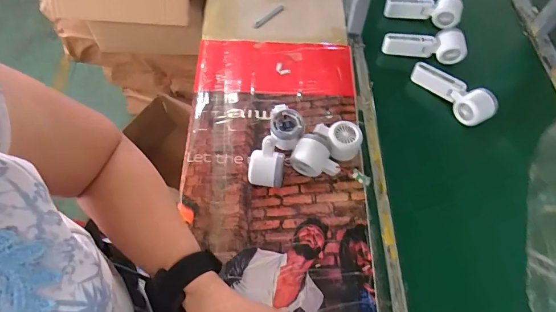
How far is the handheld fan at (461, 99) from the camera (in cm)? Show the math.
Edges: (410, 77), (495, 113)
Physical span: about 18.3 cm
Span in the image = sqrt((495 - 410)^2 + (113 - 77)^2) = 92 px
Focal length: about 360 px
Depth = focal length * physical span / span in the image = 360 * 18.3 / 92 = 71.6 cm
